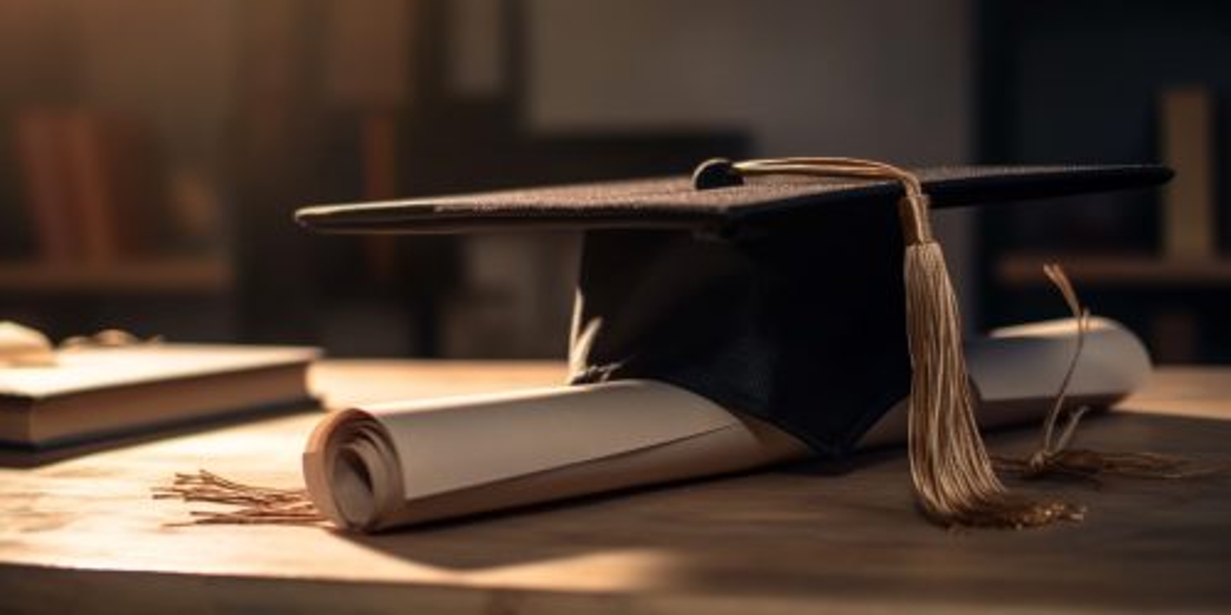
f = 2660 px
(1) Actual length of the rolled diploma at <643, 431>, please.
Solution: Somewhere around 11.5 inches.
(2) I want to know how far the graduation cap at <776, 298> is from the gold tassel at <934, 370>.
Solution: It comes to 3.3 inches.
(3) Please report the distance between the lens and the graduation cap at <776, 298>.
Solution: Around 39.1 inches.
